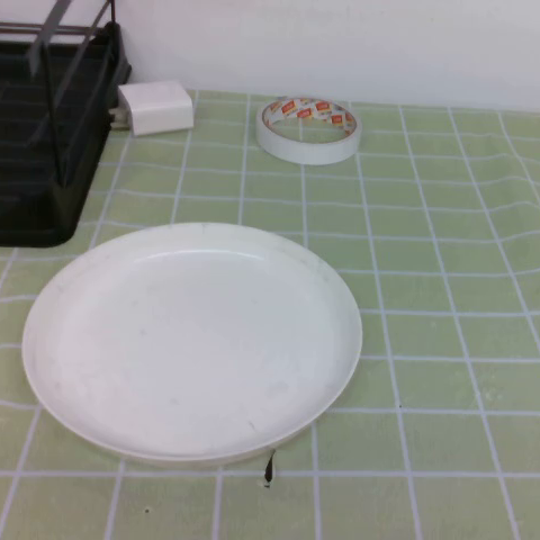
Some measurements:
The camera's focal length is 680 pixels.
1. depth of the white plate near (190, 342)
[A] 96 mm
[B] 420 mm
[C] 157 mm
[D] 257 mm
[B] 420 mm
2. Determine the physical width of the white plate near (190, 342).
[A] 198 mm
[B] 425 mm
[A] 198 mm
